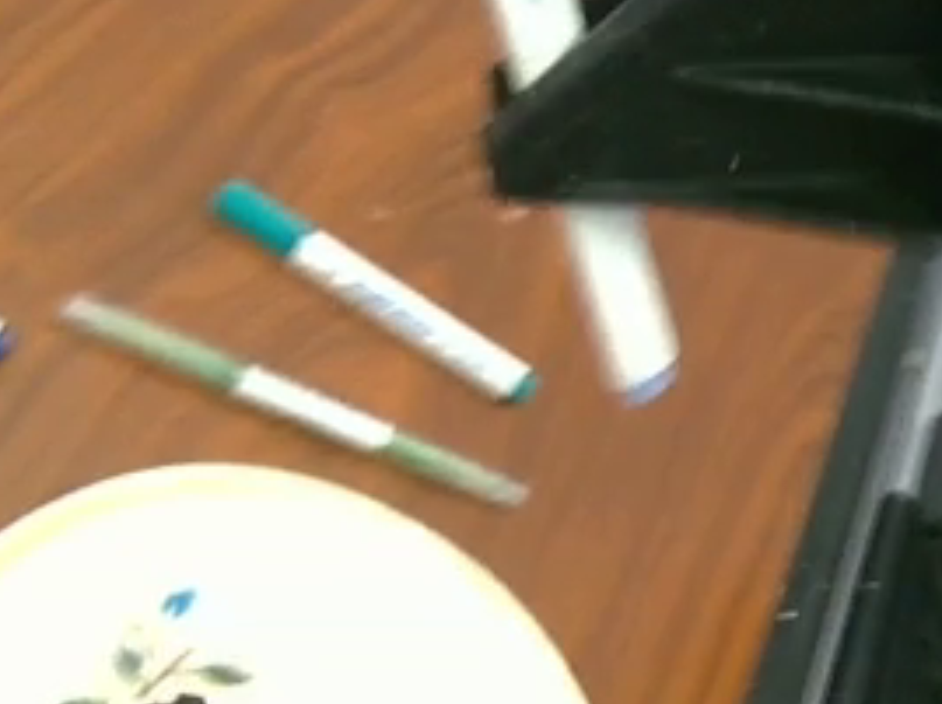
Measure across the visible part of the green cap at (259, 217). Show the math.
Actual size: about 3.1 cm
Opposite edges: (217, 191), (300, 243)
Size in the image = sqrt((300 - 217)^2 + (243 - 191)^2) = 98 px
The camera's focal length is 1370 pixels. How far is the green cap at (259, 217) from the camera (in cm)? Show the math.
Depth = focal length * actual size / size in the image = 1370 * 3.1 / 98 = 43.3 cm
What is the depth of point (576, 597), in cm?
46.6
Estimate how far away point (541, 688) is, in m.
0.423
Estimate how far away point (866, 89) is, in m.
0.214
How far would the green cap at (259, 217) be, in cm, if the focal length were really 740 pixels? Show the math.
Depth = focal length * actual size / size in the image = 740 * 3.1 / 98 = 23.4 cm
